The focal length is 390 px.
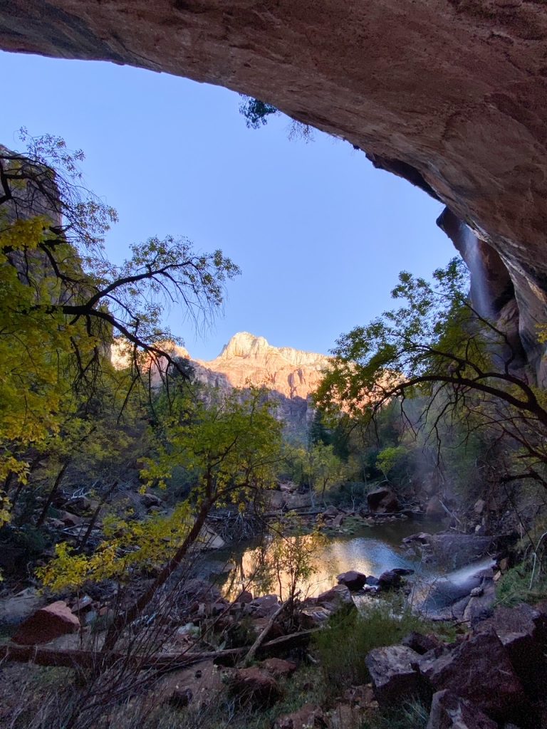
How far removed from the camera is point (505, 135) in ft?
12.9

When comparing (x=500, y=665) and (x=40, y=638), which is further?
(x=40, y=638)

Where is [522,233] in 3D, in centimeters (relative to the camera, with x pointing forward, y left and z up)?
(568, -366, 193)

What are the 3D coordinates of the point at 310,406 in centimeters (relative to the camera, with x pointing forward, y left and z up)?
(956, -93, -105)

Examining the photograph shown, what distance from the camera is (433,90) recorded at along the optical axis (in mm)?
3594

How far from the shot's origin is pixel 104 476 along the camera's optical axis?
17547 mm

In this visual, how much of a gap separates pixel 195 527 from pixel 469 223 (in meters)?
7.90

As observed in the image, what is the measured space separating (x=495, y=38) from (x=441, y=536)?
1880 centimetres

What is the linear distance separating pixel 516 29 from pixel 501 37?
109 millimetres

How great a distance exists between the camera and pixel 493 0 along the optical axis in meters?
2.51

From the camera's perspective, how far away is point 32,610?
405 inches

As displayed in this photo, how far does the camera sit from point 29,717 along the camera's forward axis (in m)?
3.07

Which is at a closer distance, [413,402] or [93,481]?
[93,481]

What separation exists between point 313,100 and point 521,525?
12159 millimetres

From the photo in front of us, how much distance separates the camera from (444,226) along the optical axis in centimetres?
1667

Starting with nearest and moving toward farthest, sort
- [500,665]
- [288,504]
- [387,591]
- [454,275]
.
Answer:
[500,665] → [454,275] → [387,591] → [288,504]

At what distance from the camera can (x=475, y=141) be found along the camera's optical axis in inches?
164

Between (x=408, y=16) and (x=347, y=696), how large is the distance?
304 inches

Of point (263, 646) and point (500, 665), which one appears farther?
point (263, 646)

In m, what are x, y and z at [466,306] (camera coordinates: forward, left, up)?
(10.32, -5.14, 1.55)

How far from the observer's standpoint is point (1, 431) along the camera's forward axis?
199 inches

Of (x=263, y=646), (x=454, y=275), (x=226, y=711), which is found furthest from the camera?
(x=454, y=275)

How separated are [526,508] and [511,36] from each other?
48.2 ft
